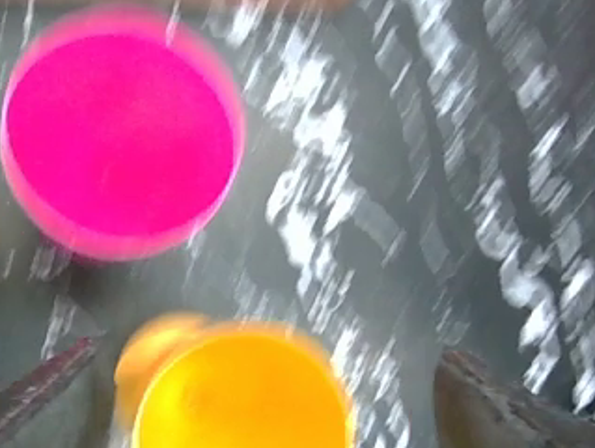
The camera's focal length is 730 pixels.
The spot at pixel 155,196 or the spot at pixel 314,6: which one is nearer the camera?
spot at pixel 155,196
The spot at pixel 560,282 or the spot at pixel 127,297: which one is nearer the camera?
spot at pixel 127,297
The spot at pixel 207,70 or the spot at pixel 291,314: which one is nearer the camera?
spot at pixel 207,70
